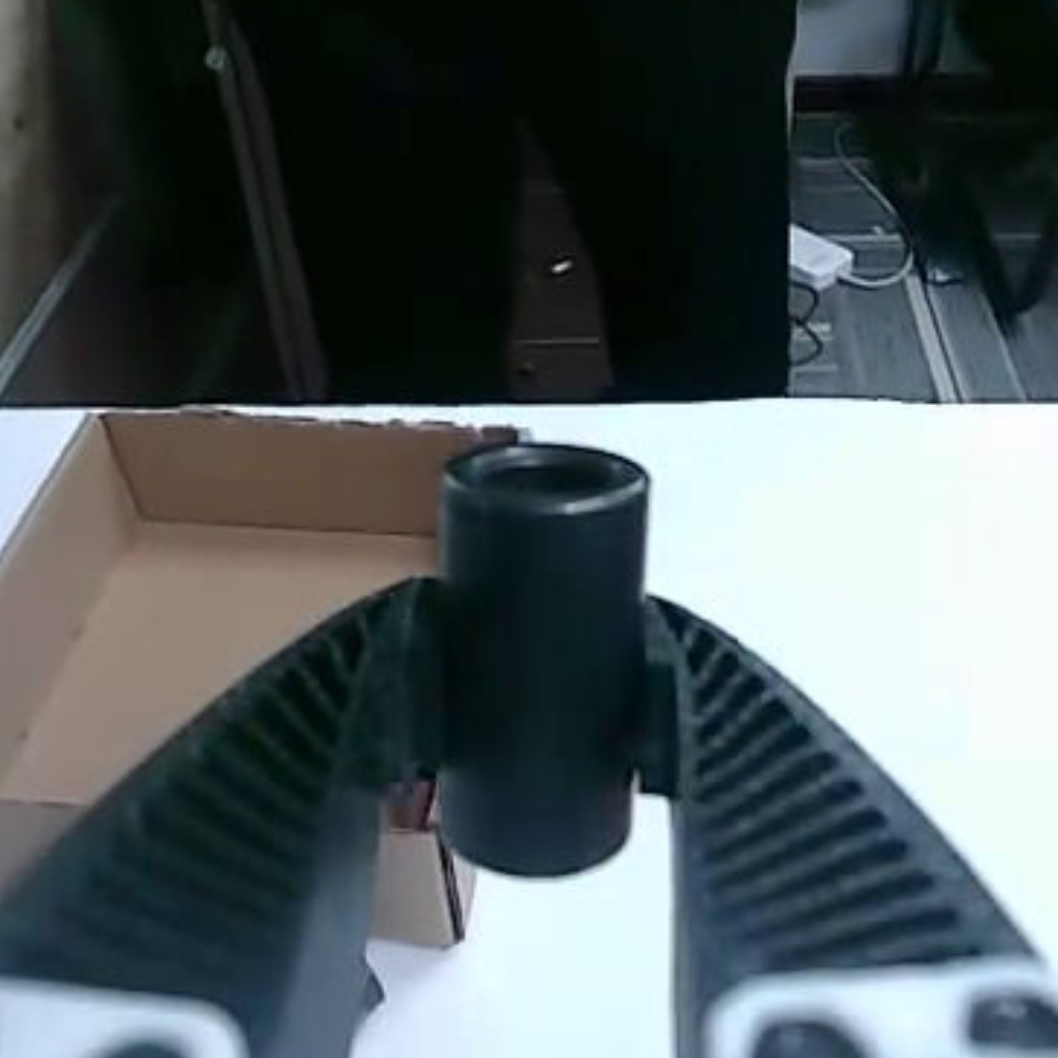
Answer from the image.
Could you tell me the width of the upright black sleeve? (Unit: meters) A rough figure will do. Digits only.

0.02

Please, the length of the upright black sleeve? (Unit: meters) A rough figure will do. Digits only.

0.04

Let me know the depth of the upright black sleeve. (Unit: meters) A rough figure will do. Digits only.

0.12

